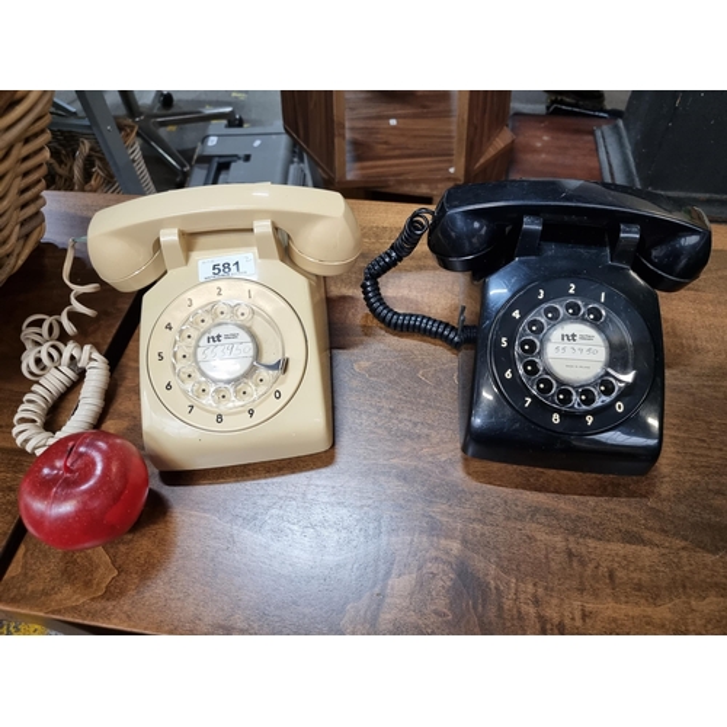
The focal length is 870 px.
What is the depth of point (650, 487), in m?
0.72
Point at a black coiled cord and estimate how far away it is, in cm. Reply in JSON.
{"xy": [410, 319], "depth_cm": 80.5}
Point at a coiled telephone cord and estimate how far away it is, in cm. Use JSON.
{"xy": [58, 371], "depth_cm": 77.5}
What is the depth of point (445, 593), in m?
0.67
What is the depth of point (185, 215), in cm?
71.4
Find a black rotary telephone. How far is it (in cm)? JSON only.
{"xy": [557, 314], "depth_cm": 71.4}
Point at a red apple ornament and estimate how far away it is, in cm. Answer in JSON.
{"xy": [83, 490], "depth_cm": 63.6}
